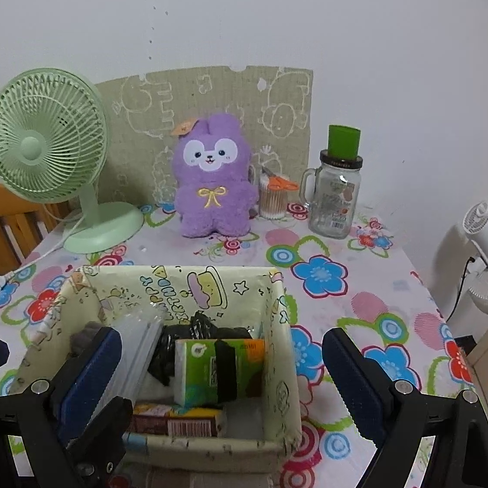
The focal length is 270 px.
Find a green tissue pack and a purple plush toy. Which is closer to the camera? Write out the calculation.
Green tissue pack: at (214, 372), depth ≈ 19.0 cm
Purple plush toy: at (214, 197), depth ≈ 42.0 cm
Compare the depths: 19.0 < 42.0
Closer to the camera: green tissue pack
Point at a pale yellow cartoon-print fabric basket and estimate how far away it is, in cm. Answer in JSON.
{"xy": [248, 297], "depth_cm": 24.2}
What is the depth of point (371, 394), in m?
0.07
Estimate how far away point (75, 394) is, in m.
0.07
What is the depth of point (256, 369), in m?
0.20
